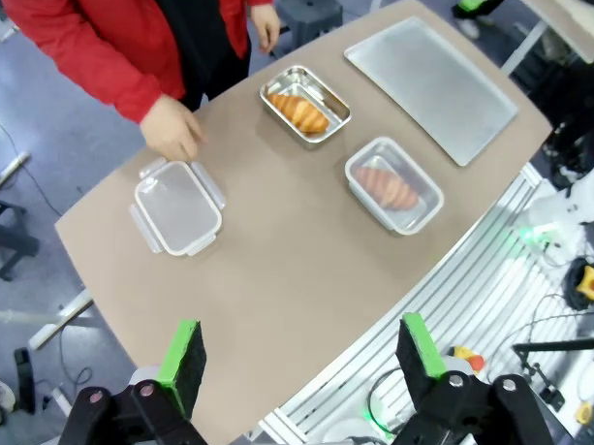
The estimated depth of pixel [505, 359] from the camera is 76 cm.
Pixel [82, 96] appears at a camera distance of 174 cm.
In this photo, of pixel [81, 174] and pixel [440, 107], the more distant one is pixel [81, 174].
In this image, the depth of pixel [25, 407] is roughly 122 cm.
Pixel [177, 81] has a depth from the camera of 78 cm.
The depth of pixel [203, 15] is 63 cm.
